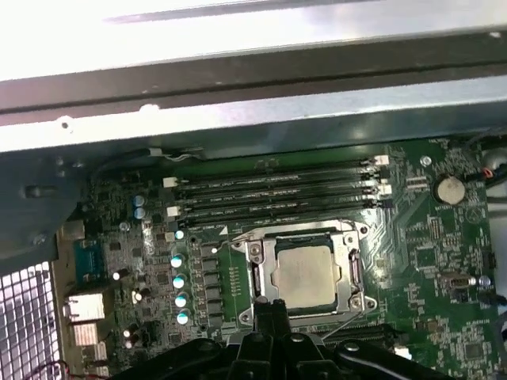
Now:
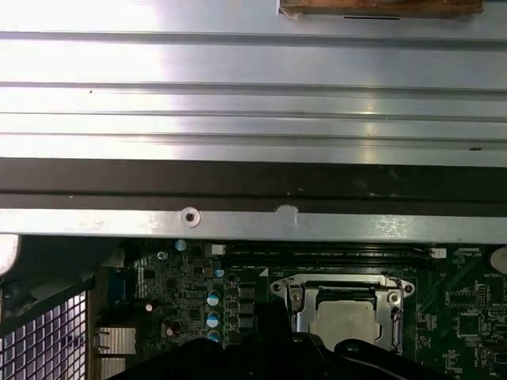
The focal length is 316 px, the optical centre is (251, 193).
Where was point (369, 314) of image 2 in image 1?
[327, 258]
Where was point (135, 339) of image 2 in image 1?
[103, 304]
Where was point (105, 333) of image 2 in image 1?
[74, 302]
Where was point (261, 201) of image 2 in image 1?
[125, 104]
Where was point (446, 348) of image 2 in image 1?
[406, 282]
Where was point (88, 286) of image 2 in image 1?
[50, 258]
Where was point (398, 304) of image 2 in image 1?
[354, 245]
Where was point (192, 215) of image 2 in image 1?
[67, 124]
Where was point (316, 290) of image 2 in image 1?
[274, 241]
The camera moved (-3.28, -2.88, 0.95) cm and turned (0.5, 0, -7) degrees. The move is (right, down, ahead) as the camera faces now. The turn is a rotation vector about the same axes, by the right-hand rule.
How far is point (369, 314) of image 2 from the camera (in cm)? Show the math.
Same point in image 1: (327, 258)
Lens distortion: small
With the camera's turn undone = (327, 258) rotated by (-0.5, 0, 7) degrees = (318, 270)
Shift in x = 318 − 369 = -51 px
Pixels from centre = 318 − 251 = 67 px
Depth = (focal length × move right − pixels from centre × move ahead) / shift = (316 × (-3.28) − 67 × 0.95) / (-51) = (-1036.48 − 63.65) / (-51) = -1100.13 / (-51) = 21.6 cm
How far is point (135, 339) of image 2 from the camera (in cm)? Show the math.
Same point in image 1: (103, 304)
Lens distortion: small
With the camera's turn undone = (103, 304) rotated by (-0.5, 0, 7) degrees = (90, 288)
Shift in y = 288 − 339 = -51 px
Pixels from centre = 288 − 193 = 95 px
Depth = (focal length × move down − pixels from centre × move ahead) / shift = (316 × (-2.88) − 95 × 0.95) / (-51) = (-910.08 − 90.25) / (-51) = -1000.33 / (-51) = 19.6 cm
